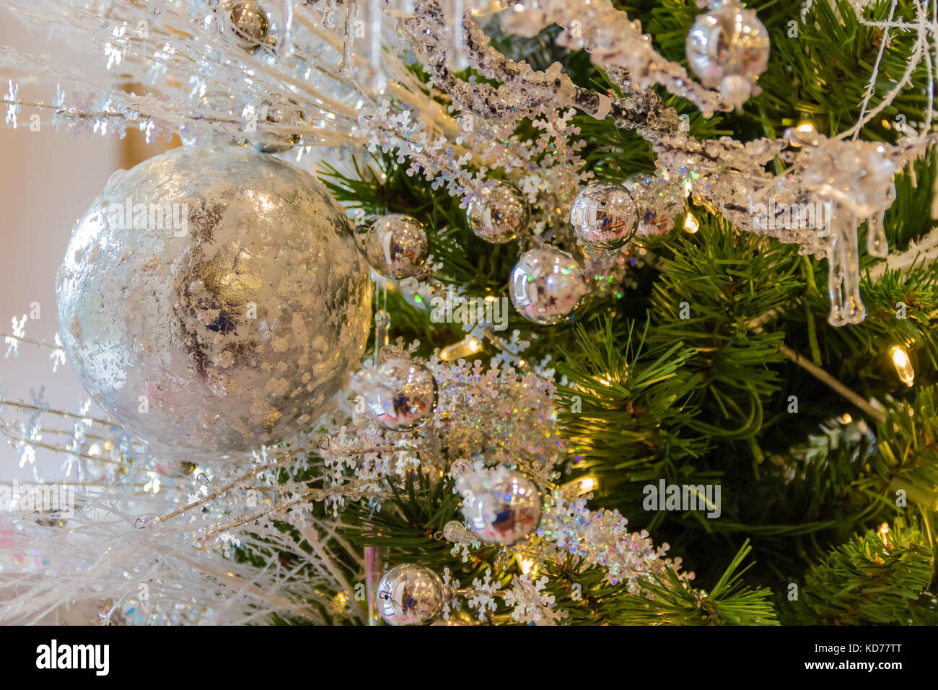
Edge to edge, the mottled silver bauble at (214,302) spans 100 mm.
